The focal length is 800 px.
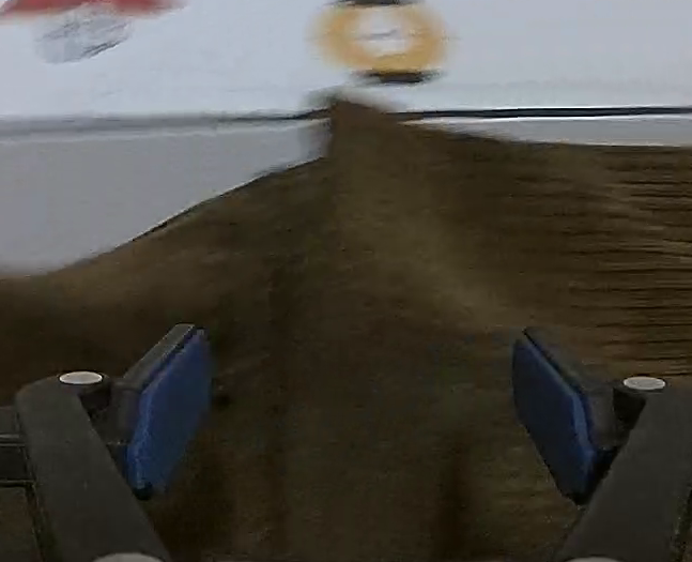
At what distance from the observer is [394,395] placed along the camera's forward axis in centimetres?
24.3

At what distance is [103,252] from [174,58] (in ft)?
0.316

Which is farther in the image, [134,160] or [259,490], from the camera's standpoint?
[134,160]

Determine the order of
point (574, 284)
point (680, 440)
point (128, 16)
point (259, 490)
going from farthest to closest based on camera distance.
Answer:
point (128, 16), point (574, 284), point (259, 490), point (680, 440)

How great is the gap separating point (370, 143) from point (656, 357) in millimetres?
129

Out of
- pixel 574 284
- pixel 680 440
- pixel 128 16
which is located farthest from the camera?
pixel 128 16

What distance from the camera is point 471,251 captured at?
0.273 meters

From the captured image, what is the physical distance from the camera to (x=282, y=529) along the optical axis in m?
0.228

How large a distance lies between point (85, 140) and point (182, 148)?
0.126 feet

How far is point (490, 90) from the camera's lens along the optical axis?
1.109ft

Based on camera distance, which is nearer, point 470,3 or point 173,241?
point 173,241

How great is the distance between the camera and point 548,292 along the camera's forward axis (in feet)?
0.891

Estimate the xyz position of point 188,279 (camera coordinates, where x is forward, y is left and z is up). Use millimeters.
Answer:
(252, 50, 0)

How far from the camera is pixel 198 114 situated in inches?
12.05

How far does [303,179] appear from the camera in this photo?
0.280m

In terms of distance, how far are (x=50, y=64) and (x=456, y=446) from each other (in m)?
0.217

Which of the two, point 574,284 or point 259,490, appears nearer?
point 259,490

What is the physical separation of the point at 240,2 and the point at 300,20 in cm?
2.8

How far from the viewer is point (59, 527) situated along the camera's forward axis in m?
0.071

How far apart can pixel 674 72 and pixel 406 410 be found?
0.238 m

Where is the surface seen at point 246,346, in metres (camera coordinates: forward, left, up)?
(0.250, 0.031, -0.021)

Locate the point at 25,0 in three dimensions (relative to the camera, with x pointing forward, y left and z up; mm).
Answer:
(314, 143, 119)

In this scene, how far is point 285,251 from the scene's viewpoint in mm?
263
